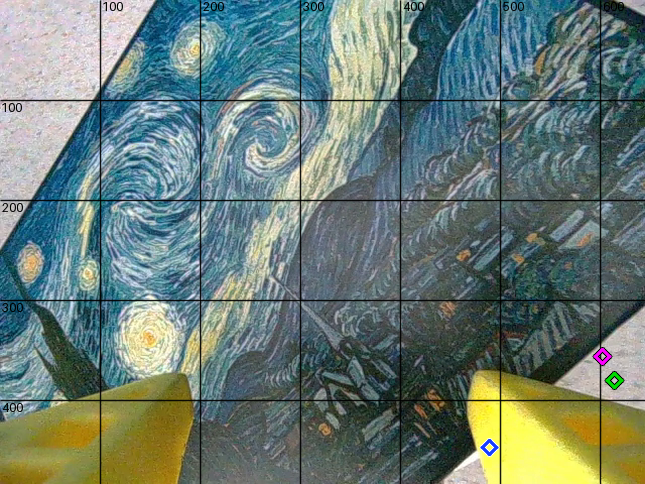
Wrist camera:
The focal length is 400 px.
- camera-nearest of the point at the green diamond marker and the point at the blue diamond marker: point at the blue diamond marker
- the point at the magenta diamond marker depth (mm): 154
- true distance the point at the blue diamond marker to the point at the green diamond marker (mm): 103
